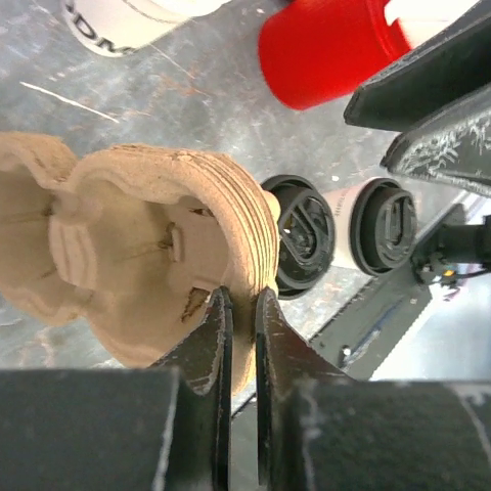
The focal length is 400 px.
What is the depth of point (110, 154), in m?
0.155
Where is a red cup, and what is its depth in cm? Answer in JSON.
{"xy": [321, 46], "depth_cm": 36.1}
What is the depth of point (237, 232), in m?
0.132
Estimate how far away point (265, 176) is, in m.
0.423
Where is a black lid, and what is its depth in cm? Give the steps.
Position in the image: (305, 224)
Edges: (293, 176), (310, 288)
Size in pixels = √((310 - 293)² + (288 - 176)²) = 113 px
Physical size ≈ 8.0 cm
Distance = focal length × physical size / size in pixels = 400 × 8.0 / 113 = 28.3 cm
